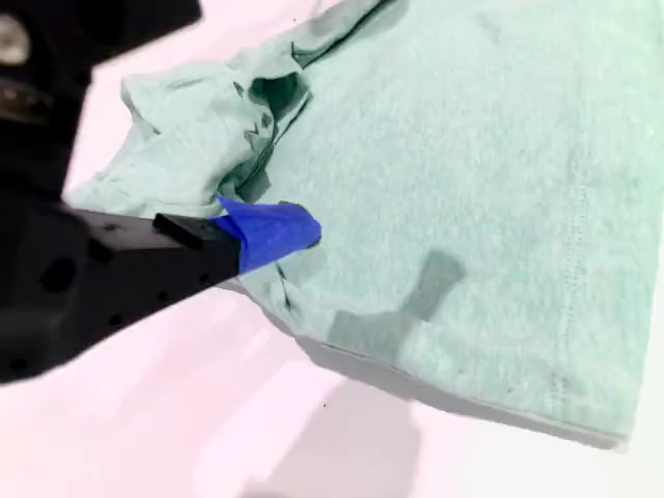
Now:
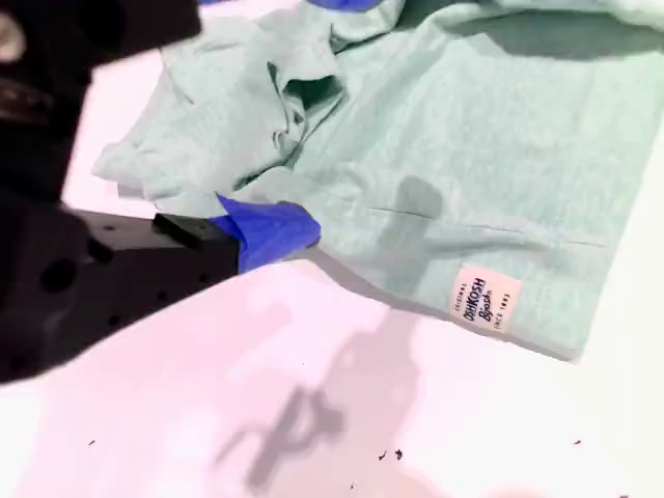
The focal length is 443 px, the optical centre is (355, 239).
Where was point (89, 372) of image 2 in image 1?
[8, 475]
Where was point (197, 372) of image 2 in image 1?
[162, 456]
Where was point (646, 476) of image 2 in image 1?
out of view
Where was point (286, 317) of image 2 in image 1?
[294, 364]
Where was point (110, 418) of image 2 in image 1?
out of view
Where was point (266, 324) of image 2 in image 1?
[265, 376]
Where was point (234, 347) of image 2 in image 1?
[220, 412]
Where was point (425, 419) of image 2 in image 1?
[495, 481]
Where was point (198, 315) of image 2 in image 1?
[175, 378]
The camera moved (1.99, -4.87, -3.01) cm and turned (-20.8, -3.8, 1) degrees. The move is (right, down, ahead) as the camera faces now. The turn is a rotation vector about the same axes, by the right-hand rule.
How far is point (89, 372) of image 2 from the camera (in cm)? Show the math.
In image 1: (8, 475)
Lens distortion: too large to triangulate
Depth by eye ≈ 26.0 cm
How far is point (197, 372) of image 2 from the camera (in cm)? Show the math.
In image 1: (162, 456)
Lens distortion: too large to triangulate
Depth by eye ≈ 21.9 cm
